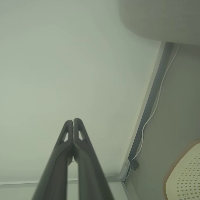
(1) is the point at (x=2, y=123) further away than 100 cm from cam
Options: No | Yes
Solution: No
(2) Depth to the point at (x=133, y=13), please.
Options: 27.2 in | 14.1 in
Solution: 14.1 in
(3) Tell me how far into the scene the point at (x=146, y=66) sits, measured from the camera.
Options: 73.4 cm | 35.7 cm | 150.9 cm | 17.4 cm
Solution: 73.4 cm
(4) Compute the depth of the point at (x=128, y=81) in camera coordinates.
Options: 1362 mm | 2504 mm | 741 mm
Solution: 741 mm
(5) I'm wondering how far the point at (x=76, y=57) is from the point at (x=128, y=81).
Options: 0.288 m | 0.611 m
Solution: 0.288 m
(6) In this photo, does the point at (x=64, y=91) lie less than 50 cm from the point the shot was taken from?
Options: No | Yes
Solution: No
